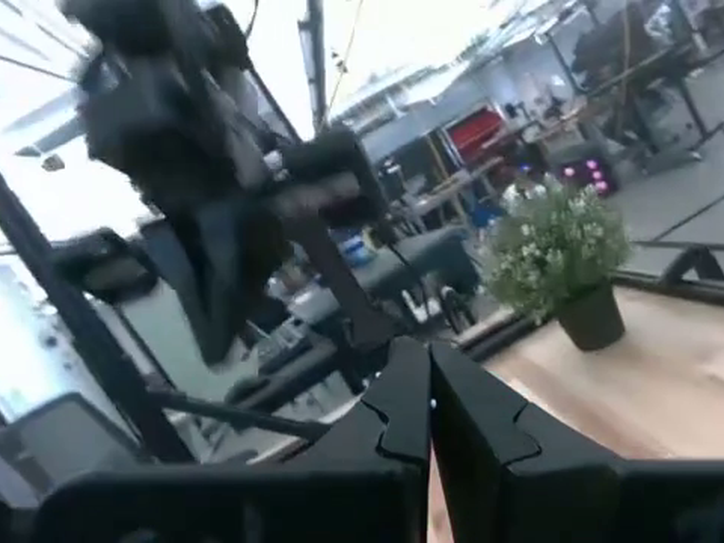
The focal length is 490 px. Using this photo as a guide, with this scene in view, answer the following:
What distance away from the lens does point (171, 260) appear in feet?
0.845

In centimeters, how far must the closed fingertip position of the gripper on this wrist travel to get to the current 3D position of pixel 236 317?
15.5

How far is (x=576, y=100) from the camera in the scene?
13.352 feet

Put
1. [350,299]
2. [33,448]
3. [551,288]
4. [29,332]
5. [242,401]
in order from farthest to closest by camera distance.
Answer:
[29,332] → [33,448] → [242,401] → [350,299] → [551,288]

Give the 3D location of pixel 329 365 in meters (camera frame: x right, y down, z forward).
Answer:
(-0.074, 0.218, 1.135)

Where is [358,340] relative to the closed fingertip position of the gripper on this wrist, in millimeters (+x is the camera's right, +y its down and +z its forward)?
(-19, 86, 640)

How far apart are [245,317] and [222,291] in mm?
17

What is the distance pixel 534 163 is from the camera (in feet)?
13.535

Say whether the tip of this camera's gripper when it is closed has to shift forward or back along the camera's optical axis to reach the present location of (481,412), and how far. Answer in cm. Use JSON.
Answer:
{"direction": "back", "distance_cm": 3.8}

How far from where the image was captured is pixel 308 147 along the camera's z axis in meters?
0.252

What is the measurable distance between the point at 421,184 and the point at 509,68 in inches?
48.65

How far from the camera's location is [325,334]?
1.202 m

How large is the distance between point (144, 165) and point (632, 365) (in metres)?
0.529

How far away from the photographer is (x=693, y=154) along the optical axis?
3.952 meters

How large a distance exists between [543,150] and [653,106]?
0.980 metres

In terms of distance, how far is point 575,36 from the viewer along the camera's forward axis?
402.7 centimetres

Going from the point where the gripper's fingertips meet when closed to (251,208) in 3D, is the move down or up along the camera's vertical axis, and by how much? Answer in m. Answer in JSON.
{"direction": "up", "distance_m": 0.052}

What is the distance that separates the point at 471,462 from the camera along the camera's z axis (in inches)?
2.81

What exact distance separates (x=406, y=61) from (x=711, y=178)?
2493 millimetres

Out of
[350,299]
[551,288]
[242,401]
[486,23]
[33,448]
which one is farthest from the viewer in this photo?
[486,23]

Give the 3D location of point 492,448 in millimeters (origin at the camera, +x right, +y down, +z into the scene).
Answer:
(17, 23, 62)

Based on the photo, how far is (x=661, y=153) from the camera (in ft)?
13.307

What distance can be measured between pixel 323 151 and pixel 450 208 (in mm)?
3993

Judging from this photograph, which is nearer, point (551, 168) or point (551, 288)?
point (551, 288)

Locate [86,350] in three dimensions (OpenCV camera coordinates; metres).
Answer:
(-0.404, 0.117, 0.727)

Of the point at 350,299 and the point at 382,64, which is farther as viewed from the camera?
the point at 382,64

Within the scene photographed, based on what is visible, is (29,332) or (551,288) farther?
(29,332)
